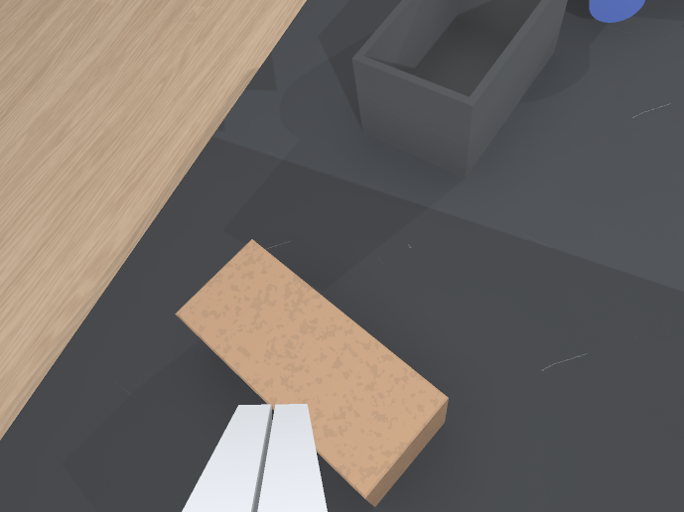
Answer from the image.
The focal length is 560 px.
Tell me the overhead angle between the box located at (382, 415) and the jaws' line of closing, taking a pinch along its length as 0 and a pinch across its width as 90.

44 deg

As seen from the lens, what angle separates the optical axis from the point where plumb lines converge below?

29 deg

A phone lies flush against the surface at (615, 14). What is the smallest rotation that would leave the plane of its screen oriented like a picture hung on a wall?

0 deg

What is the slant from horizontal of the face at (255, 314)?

0 deg

